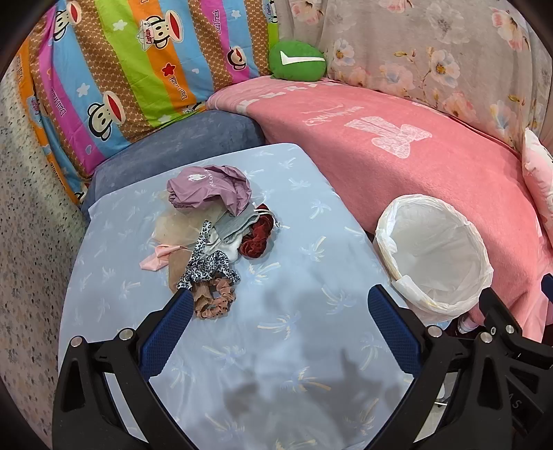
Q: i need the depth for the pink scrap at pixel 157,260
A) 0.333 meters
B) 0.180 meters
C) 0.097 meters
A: A)
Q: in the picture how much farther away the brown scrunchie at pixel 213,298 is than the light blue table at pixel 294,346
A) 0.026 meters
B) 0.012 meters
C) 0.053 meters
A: C)
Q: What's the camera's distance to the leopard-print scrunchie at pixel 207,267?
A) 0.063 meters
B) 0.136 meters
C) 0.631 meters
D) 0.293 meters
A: D)
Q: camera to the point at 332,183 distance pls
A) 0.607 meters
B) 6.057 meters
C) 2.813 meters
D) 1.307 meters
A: A)
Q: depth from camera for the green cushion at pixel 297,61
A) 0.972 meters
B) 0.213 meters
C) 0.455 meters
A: A)
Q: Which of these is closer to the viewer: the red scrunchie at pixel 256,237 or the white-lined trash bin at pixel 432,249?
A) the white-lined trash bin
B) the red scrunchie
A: B)
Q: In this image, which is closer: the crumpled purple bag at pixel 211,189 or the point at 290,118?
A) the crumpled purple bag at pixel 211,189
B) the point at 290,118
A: A)
